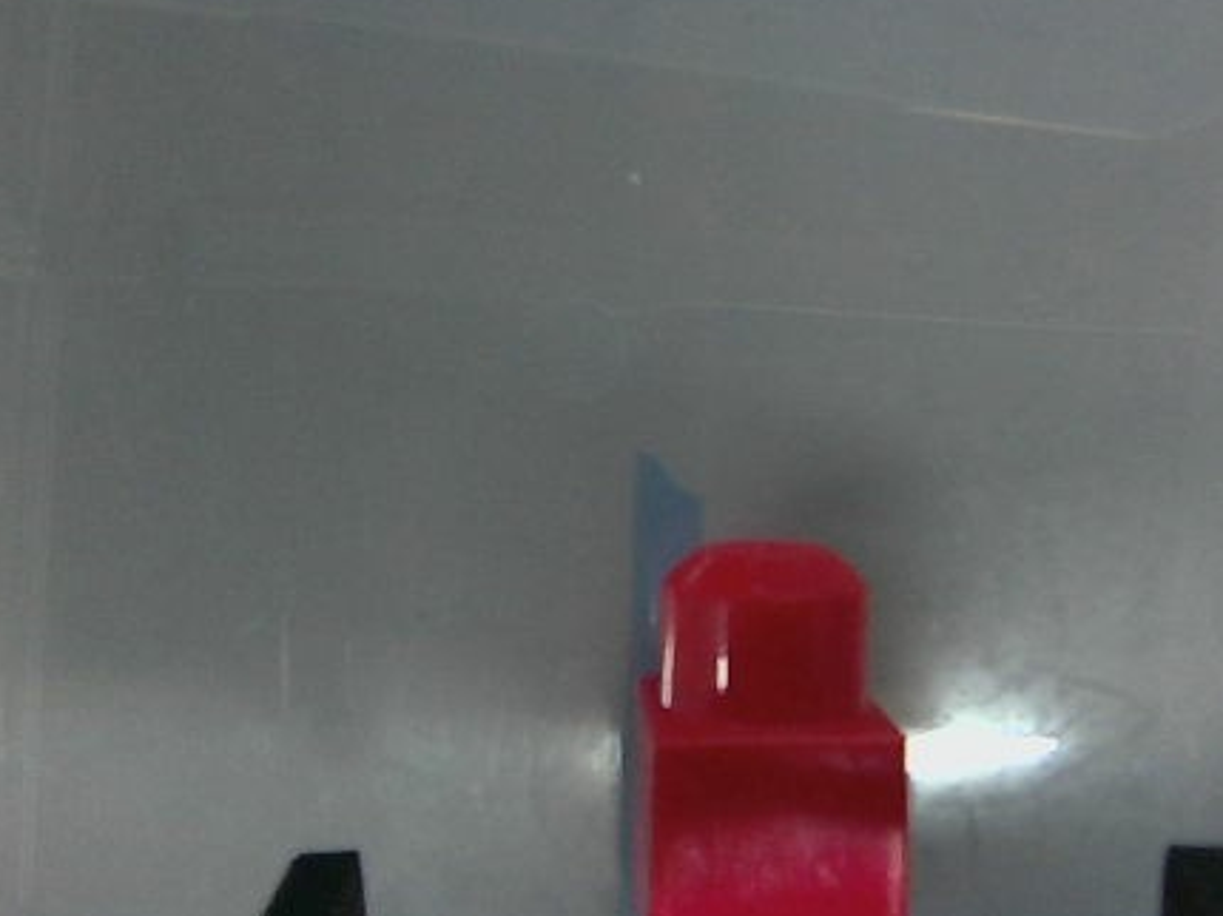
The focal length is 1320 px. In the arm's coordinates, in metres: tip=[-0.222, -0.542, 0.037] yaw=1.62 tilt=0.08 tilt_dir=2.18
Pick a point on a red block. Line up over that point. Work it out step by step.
Red block: at (775, 860)
Going straight down, the gripper lands at: (768, 867)
Error right in the picture: about 0.000 m
Error up in the picture: about 0.003 m
Picture right, in the arm's axes = (cos(yaw), sin(yaw)) = (cos(1.62), sin(1.62)) = (-0.049, 0.999)
Picture up, in the arm's axes = (-sin(yaw), cos(yaw)) = (-0.999, -0.049)
Move = error right * picture right + error up * picture up = 0.000 * (-0.049, 0.999) + 0.003 * (-0.999, -0.049) = (-0.003, 0.000) m
New position = tip + move = (-0.222, -0.542) + (-0.003, 0.000) = (-0.225, -0.542) m
Length of the move = sqrt((-0.003)^2 + 0.000^2) = 0.003 m
Already lined up (within 0.02 m)? 0.003 < 0.02, so yes
